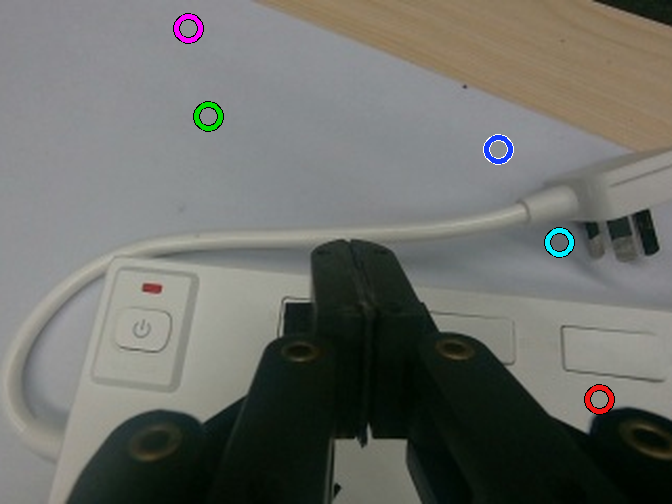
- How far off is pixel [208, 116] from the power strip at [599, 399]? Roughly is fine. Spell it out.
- eighteen centimetres
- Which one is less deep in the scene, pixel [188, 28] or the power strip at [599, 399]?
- the power strip at [599, 399]
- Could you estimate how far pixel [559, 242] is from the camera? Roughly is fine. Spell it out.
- eighteen centimetres
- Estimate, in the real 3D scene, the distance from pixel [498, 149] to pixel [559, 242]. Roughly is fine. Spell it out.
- five centimetres
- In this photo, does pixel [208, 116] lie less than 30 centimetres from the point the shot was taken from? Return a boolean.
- true
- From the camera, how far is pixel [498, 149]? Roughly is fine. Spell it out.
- twenty centimetres
